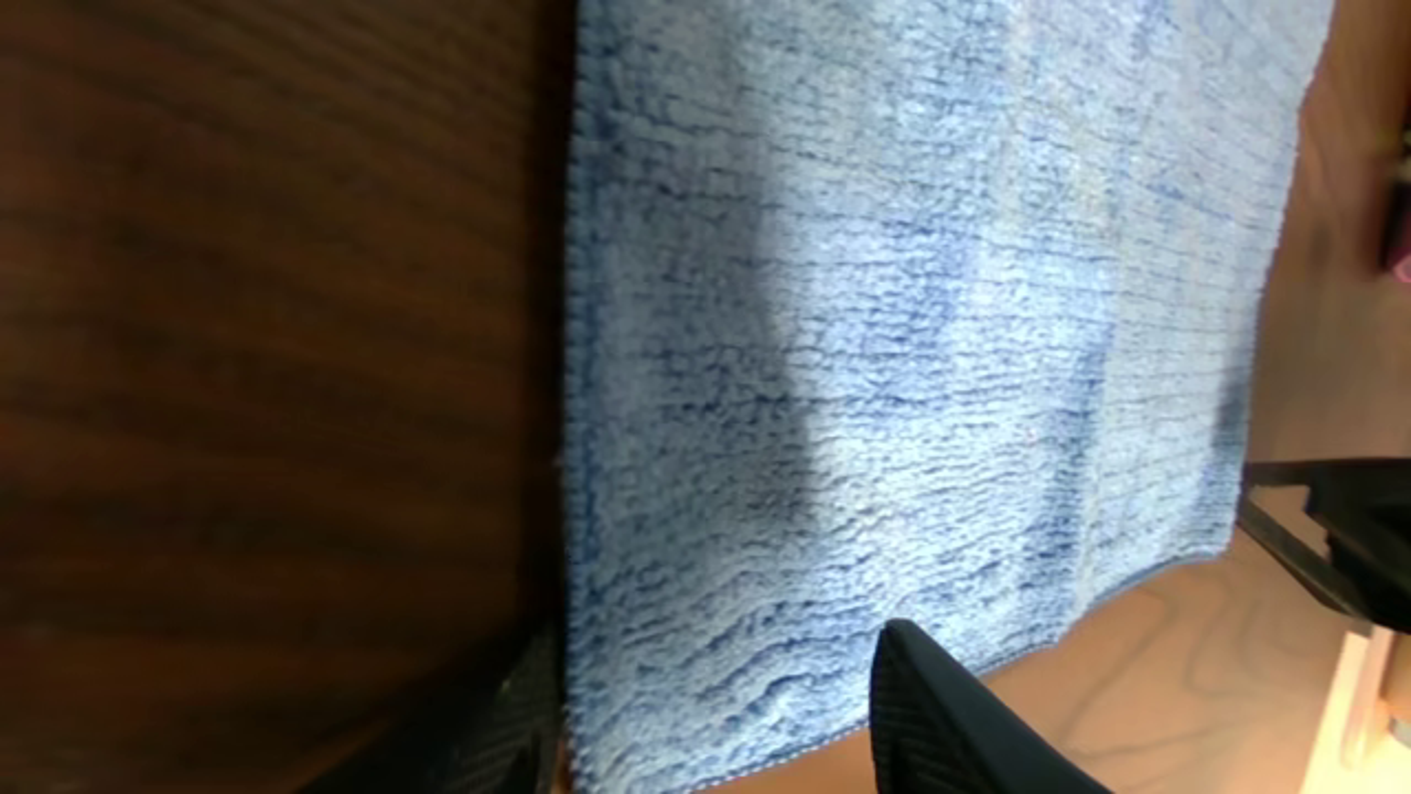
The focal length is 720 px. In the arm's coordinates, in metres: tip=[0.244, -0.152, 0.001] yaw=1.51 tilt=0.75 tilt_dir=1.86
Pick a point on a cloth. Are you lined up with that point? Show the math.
Cloth: at (929, 201)
Going straight down, the gripper lands at: (656, 621)
Error right in the image ≈ 0.060 m
Error up in the image ≈ 0.061 m
Image right, in the arm's axes = (cos(yaw), sin(yaw)) = (cos(1.51), sin(1.51)) = (0.061, 0.998)
Image up, in the arm's axes = (-sin(yaw), cos(yaw)) = (-0.998, 0.061)
Move = error right × image right + error up × image up = 0.060 × (0.061, 0.998) + 0.061 × (-0.998, 0.061) = (-0.057, 0.064) m
New position = tip + move = (0.244, -0.152) + (-0.057, 0.064) = (0.187, -0.088) m
Distance to move = √((-0.057)² + 0.064²) = 0.086 m
Lined up (within 0.02 m)? 0.086 ≥ 0.02, so no
